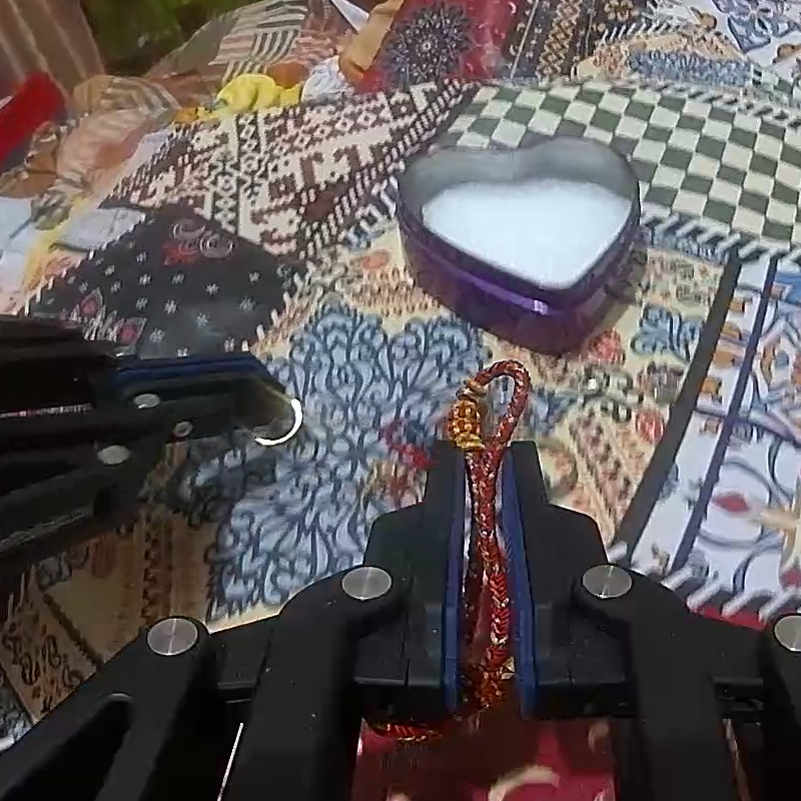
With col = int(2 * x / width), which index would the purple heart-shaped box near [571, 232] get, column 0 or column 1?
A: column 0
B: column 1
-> B
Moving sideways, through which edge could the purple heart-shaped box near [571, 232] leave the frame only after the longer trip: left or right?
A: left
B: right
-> A
